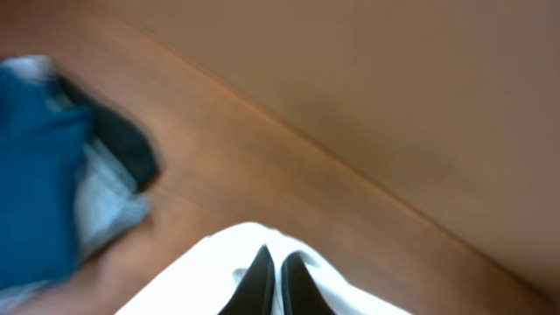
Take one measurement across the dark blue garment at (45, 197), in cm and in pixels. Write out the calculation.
Actual span: about 24.8 cm
Endpoints: (45, 87), (45, 279)
Span in the image = 279 - 87 = 192 px
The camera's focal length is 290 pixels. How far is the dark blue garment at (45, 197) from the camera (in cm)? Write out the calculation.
Depth = focal length * actual span / span in the image = 290 * 24.8 / 192 = 37.5 cm
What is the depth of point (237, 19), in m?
0.464
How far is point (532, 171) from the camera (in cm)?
49.0
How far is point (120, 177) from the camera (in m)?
0.413
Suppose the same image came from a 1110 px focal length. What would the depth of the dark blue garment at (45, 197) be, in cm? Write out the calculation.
Depth = focal length * actual span / span in the image = 1110 * 24.8 / 192 = 143.4 cm
